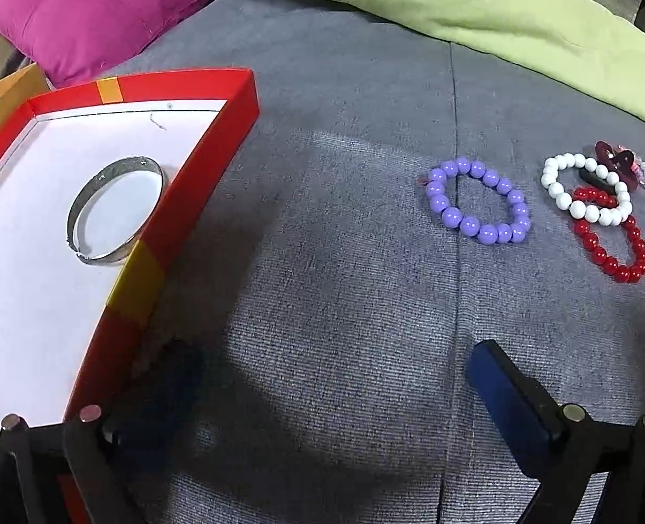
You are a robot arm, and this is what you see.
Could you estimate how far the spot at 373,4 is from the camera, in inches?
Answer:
It's roughly 10.2 inches from the lens.
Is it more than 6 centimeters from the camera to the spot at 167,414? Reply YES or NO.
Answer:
YES
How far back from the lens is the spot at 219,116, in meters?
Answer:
I'd estimate 0.132 meters.
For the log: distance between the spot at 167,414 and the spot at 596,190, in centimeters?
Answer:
It comes to 23.9 centimeters.
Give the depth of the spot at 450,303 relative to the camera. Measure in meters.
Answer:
Approximately 0.123 meters.
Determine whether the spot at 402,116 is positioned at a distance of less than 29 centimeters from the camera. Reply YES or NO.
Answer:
YES
